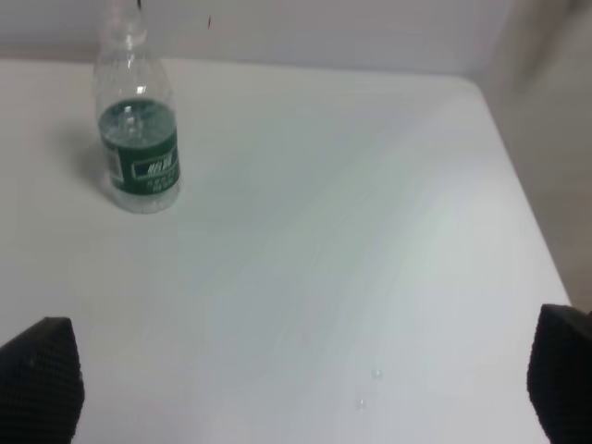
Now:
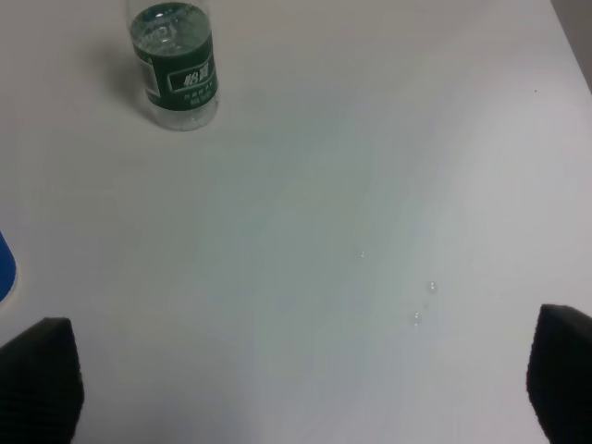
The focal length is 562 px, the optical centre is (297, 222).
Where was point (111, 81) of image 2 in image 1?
[76, 165]
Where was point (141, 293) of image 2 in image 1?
[92, 374]
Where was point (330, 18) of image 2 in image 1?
[287, 116]
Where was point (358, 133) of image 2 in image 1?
[310, 221]
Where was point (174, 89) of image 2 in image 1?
[137, 176]
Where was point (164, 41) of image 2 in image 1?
[130, 132]
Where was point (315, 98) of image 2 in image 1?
[271, 187]
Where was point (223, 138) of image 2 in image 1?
[182, 222]
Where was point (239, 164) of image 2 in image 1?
[196, 247]
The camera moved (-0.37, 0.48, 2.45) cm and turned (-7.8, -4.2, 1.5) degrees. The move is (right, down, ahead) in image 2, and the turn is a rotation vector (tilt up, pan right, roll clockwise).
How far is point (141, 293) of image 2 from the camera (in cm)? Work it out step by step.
Same point in image 1: (92, 374)
Lens distortion: small
Without the rotation = (92, 374) rotated by (7.8, 4.2, -1.5) degrees = (145, 296)
Parallax in x = 145 - 141 = 4 px, too small to triangulate
Depth ~ 36.8 cm
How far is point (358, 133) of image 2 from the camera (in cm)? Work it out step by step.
Same point in image 1: (310, 221)
Lens distortion: small
Without the rotation = (310, 221) rotated by (7.8, 4.2, -1.5) degrees = (351, 143)
Parallax in y = 143 - 133 = 10 px
Pixels from centre = 143 - 222 = -79 px
Depth = (focal length * move down - pixels from centre * move ahead) / parallax = (562 * 0.48 - (-79) * 2.45) / 10 = (269.76 - (-193.55)) / 10 = 463.31 / 10 = 46.3 cm
